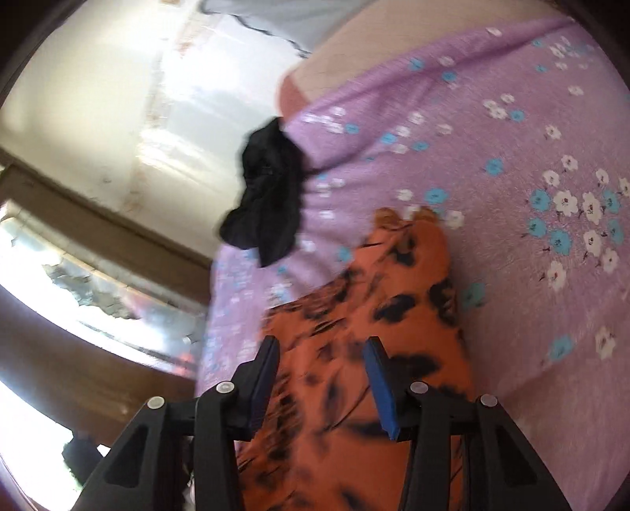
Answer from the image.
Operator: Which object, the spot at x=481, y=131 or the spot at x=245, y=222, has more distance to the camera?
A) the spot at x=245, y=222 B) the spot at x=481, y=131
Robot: A
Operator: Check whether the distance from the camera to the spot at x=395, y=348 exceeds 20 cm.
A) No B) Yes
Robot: A
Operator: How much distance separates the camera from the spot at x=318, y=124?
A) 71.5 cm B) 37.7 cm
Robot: B
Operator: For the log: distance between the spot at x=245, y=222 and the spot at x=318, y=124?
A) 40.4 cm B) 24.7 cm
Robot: B
